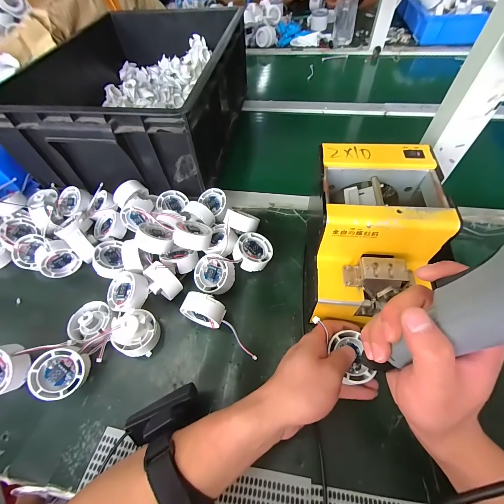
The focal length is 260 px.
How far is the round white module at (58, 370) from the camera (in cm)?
30.5
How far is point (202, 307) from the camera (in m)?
0.313
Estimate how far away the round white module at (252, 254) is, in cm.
37.5
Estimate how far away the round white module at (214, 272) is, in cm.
36.5
